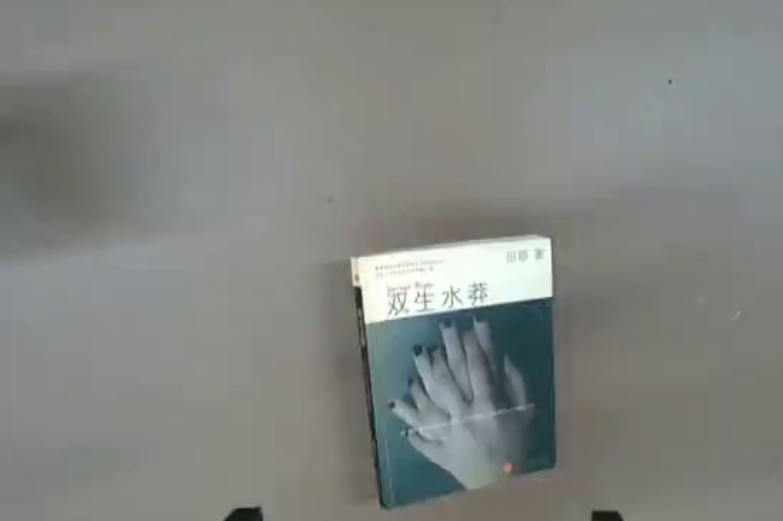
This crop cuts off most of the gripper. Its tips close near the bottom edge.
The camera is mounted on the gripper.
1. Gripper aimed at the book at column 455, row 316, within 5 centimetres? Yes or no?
Yes.
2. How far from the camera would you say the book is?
44.7 centimetres.
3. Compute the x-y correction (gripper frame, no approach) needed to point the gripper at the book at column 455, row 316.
Left 0.1 centimetres / up 3.2 centimetres.
